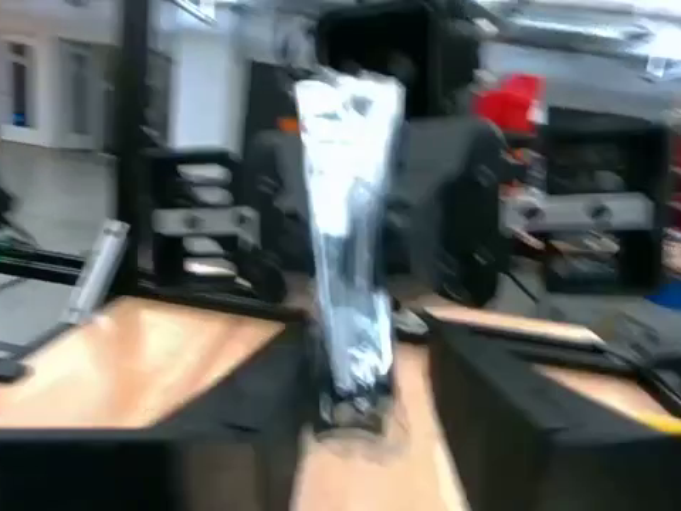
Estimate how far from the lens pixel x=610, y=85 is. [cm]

It's roughly 449.9 centimetres from the lens.

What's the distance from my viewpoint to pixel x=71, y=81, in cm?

About 472.8 centimetres from the camera.

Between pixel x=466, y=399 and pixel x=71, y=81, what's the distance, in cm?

Around 578.7 centimetres, point to point.

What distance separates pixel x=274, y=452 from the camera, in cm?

Around 6.7 centimetres.

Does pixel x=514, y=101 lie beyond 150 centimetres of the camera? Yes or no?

Yes

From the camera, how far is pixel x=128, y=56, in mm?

Roughly 562 millimetres.

